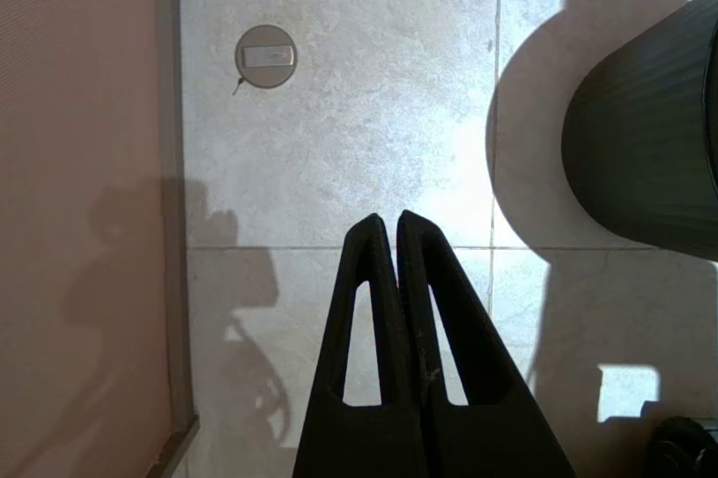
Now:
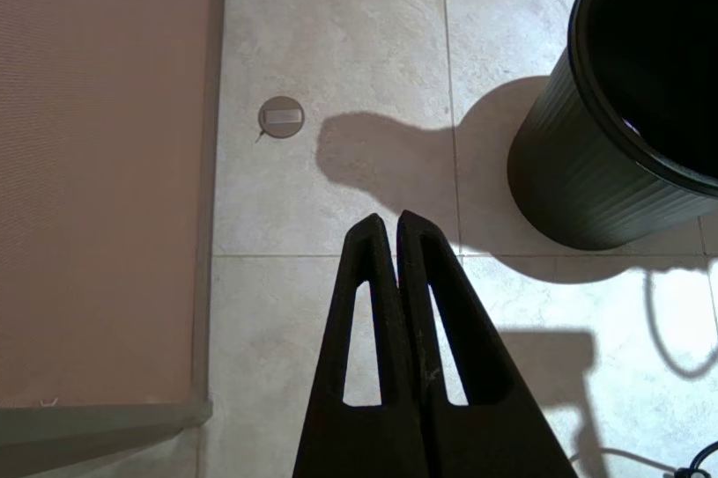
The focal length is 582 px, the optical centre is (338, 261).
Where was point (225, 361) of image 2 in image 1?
[210, 371]
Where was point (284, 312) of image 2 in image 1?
[277, 315]
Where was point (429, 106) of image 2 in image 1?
[466, 40]
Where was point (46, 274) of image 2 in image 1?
out of view
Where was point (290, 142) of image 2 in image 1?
[278, 93]
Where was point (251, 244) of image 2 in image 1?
[233, 233]
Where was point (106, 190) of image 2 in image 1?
[2, 364]
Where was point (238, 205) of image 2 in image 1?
[214, 183]
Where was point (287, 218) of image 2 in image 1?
[277, 200]
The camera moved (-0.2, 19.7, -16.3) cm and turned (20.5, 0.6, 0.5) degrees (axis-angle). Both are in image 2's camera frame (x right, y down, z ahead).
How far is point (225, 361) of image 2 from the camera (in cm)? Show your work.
Same point in image 1: (210, 371)
Lens distortion: small
Without the rotation = (210, 371) rotated by (-20.5, -0.6, -0.5) degrees = (186, 616)
Disparity in y = 616 - 361 = 255 px
Pixels from centre = 616 - 261 = 355 px
Depth = (focal length · move down - pixels from centre · move ahead) / disparity = (582 · 19.7 - 355 · (-16.3)) / 255 = (11465.4 - (-5786.5)) / 255 = 17251.9 / 255 = 67.7 cm
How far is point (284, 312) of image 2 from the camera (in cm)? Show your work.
Same point in image 1: (277, 315)
Lens distortion: small
Without the rotation = (277, 315) rotated by (-20.5, -0.6, -0.5) degrees = (265, 543)
Disparity in y = 543 - 312 = 231 px
Pixels from centre = 543 - 261 = 282 px
Depth = (focal length · move down - pixels from centre · move ahead) / disparity = (582 · 19.7 - 282 · (-16.3)) / 231 = (11465.4 - (-4596.6)) / 231 = 16062 / 231 = 69.5 cm
